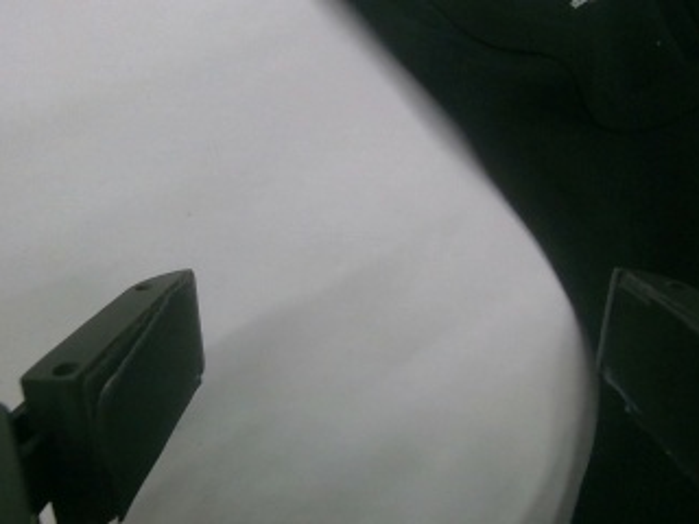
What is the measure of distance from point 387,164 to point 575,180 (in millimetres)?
68

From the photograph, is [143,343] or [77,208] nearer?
[143,343]

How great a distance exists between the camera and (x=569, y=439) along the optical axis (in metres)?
0.133

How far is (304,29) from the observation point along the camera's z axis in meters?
0.172

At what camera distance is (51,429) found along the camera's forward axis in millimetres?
62

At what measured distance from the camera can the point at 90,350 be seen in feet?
0.220

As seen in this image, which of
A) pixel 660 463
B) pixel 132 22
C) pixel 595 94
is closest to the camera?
pixel 660 463

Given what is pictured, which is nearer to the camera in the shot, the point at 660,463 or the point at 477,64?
the point at 660,463

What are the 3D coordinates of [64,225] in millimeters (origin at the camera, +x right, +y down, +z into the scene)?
(-78, -10, 130)

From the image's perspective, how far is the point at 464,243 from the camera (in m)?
0.150

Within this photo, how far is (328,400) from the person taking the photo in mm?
125

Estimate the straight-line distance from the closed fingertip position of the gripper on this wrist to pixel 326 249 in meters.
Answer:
0.035

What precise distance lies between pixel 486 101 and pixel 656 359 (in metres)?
0.119

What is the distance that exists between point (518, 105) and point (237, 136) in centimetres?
10.1

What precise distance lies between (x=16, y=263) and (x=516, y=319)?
141 millimetres

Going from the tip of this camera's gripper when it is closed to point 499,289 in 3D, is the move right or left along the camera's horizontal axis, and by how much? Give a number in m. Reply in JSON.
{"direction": "right", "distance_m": 0.036}

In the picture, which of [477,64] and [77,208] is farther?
[477,64]

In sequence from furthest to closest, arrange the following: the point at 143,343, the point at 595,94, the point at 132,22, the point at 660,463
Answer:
the point at 595,94
the point at 132,22
the point at 660,463
the point at 143,343

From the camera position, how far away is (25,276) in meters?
0.123

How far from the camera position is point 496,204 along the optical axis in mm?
157

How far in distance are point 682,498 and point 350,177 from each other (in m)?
0.126

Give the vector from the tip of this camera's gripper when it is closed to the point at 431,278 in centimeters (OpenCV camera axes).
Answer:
(1.4, -0.3, 3.0)

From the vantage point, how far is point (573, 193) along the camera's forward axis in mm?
163

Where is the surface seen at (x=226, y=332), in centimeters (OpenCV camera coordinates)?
(-3.3, 1.9, 12.7)

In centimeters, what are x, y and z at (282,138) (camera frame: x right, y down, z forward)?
(-2.1, -4.0, 15.3)

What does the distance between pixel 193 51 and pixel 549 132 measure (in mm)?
128

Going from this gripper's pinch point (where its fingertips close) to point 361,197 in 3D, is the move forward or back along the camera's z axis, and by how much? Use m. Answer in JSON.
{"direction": "forward", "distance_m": 0.036}
